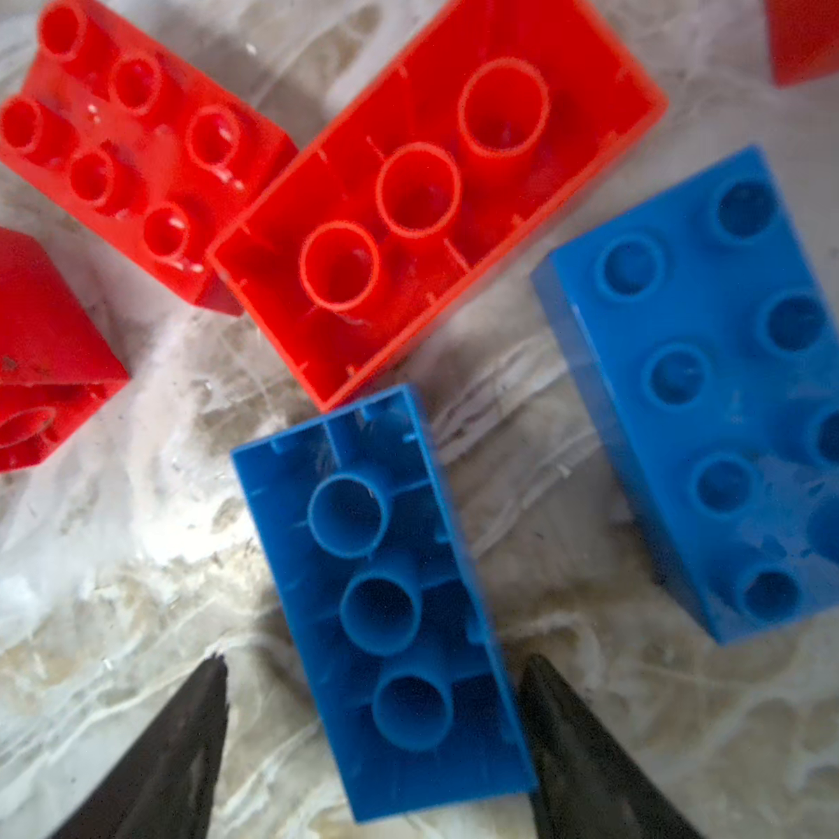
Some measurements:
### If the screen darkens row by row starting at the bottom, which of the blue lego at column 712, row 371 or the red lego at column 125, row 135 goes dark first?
The blue lego.

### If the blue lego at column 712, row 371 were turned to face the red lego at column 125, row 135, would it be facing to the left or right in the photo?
Left.

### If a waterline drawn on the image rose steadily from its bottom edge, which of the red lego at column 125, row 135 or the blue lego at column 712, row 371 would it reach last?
The red lego.

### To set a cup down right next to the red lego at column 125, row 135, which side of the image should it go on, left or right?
Left.

